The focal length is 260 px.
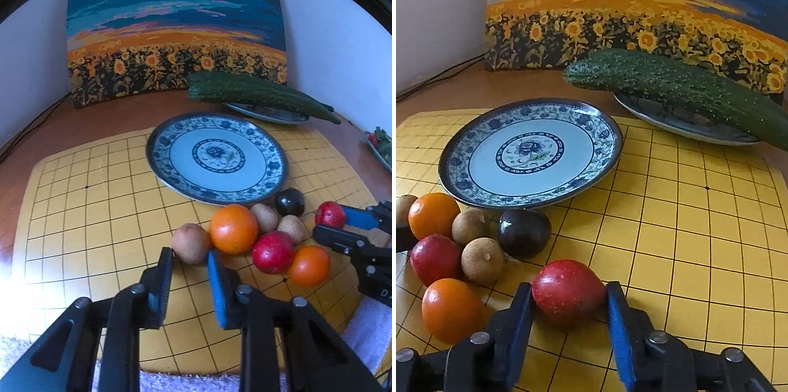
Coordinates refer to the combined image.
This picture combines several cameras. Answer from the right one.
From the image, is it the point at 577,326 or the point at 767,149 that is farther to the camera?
the point at 767,149

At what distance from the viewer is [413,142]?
238 millimetres

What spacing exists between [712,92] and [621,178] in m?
0.113

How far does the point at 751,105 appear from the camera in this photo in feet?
0.586

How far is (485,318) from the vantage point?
0.104m

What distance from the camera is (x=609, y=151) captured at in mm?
192

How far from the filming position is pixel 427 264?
4.27 inches

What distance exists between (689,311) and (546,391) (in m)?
0.083

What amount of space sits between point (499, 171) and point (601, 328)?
137 millimetres

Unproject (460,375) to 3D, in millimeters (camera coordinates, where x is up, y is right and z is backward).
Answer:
(-48, -35, -49)

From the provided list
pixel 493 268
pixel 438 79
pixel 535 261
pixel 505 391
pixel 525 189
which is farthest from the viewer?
pixel 438 79

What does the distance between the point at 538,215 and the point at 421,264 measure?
70mm

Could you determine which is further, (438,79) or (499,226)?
(438,79)

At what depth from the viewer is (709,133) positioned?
8.76 inches

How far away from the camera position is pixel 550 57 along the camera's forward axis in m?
0.361

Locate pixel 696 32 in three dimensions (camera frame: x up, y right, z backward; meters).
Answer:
(0.235, 0.151, -0.289)

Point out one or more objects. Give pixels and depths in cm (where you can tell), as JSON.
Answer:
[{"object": "yellow grid mat", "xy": [695, 235], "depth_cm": 15.3}, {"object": "small dish", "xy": [690, 124]}, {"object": "blue patterned plate", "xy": [528, 151], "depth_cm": 20.4}, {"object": "red fruit", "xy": [567, 297], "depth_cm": 9.6}]

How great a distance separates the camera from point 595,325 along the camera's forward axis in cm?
11.5
